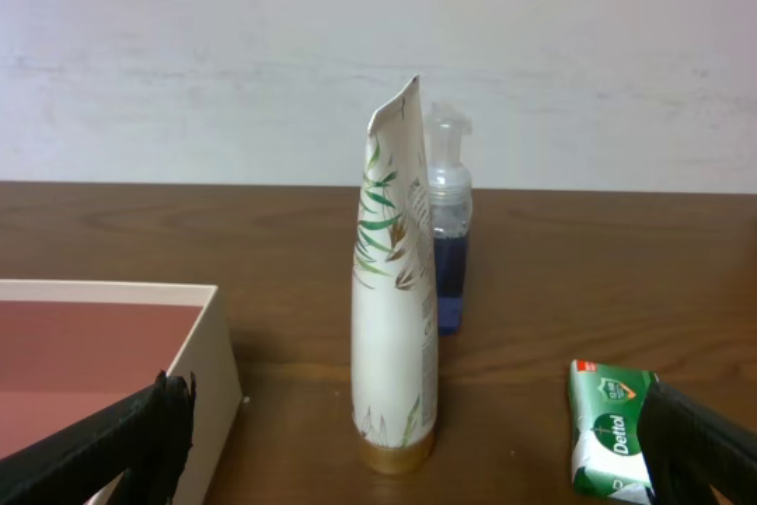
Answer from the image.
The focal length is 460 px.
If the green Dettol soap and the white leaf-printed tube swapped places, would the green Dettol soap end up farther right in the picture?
No.
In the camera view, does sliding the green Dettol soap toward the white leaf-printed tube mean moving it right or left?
Left.
